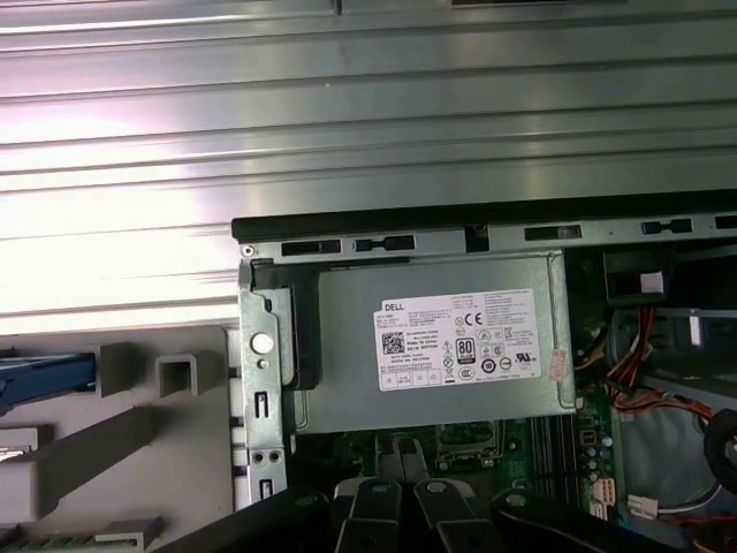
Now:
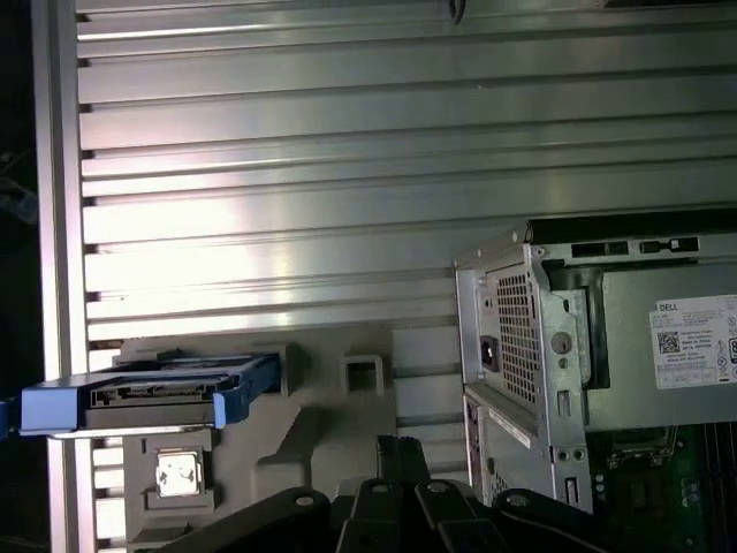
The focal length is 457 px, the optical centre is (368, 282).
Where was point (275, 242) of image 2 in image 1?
[114, 242]
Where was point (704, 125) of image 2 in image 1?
[550, 122]
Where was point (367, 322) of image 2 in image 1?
[204, 321]
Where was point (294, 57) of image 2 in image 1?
[136, 56]
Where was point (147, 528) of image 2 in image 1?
out of view
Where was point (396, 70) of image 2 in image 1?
[239, 69]
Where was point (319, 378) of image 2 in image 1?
[153, 377]
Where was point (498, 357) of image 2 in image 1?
hidden
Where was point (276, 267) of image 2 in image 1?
[115, 267]
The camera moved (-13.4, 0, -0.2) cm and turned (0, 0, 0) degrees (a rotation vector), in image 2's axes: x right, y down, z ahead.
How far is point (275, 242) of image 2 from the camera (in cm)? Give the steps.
In image 1: (114, 242)
Lens distortion: small
Corrected for the turn = (114, 242) rotated by (0, 0, 0) degrees = (114, 242)
Disparity in x = 114 - 275 = -161 px
Pixels from centre = 114 - 368 = -254 px
Depth = (focal length * move right - pixels from centre * move ahead) / disparity = (457 * (-13.4) - (-254) * (-0.2)) / (-161) = (-6123.8 - 50.8) / (-161) = -6174.6 / (-161) = 38.4 cm
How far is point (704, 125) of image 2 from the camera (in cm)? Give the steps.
In image 1: (550, 122)
Lens distortion: small
Corrected for the turn = (550, 122) rotated by (0, 0, 0) degrees = (550, 122)
Disparity in x = 550 - 704 = -154 px
Pixels from centre = 550 - 368 = 182 px
Depth = (focal length * move right - pixels from centre * move ahead) / disparity = (457 * (-13.4) - 182 * (-0.2)) / (-154) = (-6123.8 - (-36.4)) / (-154) = -6087.4 / (-154) = 39.5 cm
